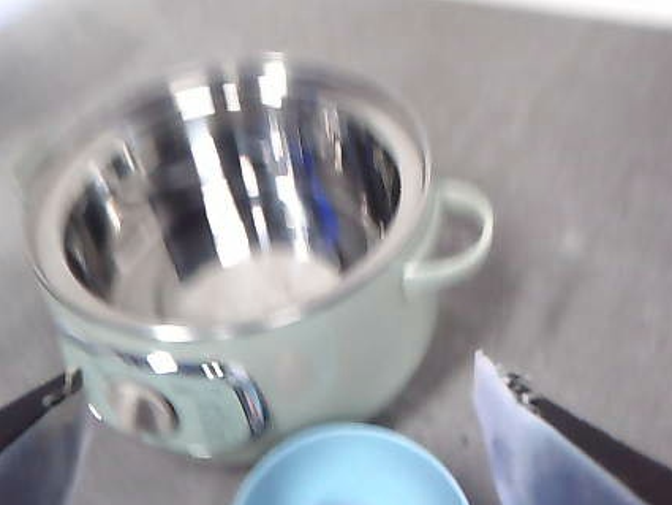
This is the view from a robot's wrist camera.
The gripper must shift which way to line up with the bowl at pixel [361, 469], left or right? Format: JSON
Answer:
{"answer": "right"}
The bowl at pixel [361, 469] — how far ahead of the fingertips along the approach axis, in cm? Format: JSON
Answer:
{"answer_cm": 20.4}
